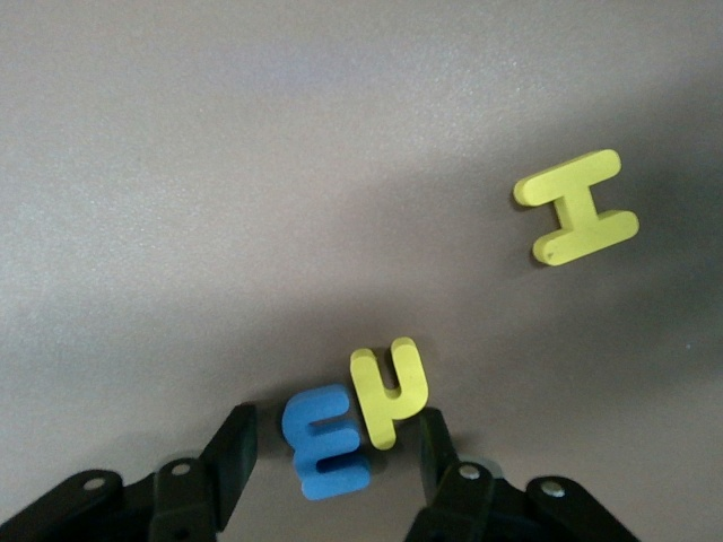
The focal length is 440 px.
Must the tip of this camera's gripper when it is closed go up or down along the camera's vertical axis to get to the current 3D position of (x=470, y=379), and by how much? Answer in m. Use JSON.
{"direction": "up", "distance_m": 0.026}

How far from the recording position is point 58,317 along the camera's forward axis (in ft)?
0.478

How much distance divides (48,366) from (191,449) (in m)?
0.056

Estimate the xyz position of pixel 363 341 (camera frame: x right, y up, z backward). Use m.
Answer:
(-0.001, -0.022, -0.149)

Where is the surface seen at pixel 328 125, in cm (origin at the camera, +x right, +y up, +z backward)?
(-1.2, 4.7, -13.8)

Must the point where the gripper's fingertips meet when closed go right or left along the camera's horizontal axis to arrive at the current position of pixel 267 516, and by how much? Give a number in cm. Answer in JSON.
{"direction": "left", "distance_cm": 2.5}

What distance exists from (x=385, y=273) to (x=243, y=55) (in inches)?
3.21

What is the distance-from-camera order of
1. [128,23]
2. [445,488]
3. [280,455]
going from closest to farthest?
[445,488] → [128,23] → [280,455]

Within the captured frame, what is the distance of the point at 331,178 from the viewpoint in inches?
5.54

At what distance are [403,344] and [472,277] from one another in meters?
0.032

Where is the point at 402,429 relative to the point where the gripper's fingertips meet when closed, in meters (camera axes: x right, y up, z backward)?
(0.024, 0.008, 0.010)

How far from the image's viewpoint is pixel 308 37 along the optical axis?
0.134 metres

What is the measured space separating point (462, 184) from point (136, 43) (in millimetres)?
111

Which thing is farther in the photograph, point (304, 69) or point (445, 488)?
point (304, 69)

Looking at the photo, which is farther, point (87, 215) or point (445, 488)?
point (87, 215)

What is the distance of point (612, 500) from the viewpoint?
159 millimetres

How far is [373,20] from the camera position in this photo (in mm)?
134

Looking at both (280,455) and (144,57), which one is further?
(280,455)

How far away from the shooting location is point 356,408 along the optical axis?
15.2 centimetres

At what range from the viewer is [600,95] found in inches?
5.45

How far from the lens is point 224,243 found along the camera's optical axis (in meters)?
0.143

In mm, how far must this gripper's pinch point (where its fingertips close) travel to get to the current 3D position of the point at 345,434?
21

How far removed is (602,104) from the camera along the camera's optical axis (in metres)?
0.139

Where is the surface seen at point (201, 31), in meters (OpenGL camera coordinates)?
(-0.050, 0.075, -0.133)

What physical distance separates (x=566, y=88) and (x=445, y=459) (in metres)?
0.119

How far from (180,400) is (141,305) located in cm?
3.5

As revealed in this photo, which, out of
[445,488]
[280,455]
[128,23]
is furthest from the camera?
[280,455]
